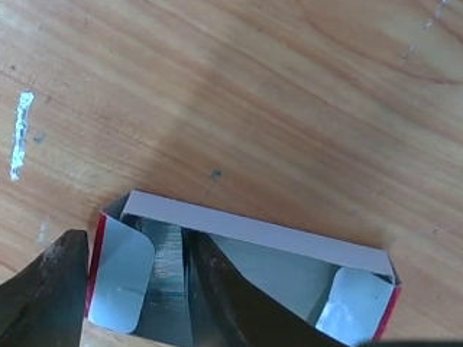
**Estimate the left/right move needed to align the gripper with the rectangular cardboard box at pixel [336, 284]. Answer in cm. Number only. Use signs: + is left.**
-5.1

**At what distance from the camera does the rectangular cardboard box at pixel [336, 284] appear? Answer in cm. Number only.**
14.2

